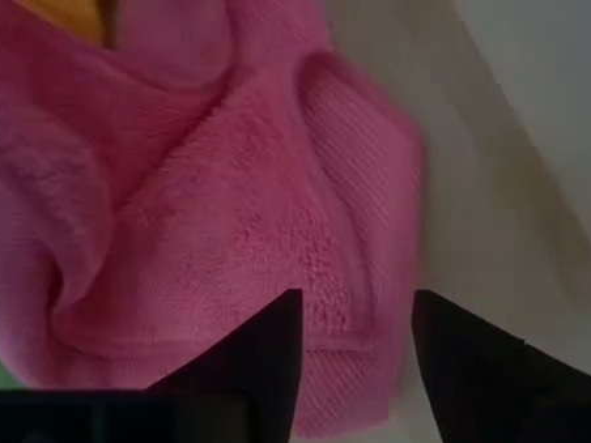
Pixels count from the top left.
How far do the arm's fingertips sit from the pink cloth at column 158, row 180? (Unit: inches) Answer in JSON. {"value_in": 3.5}
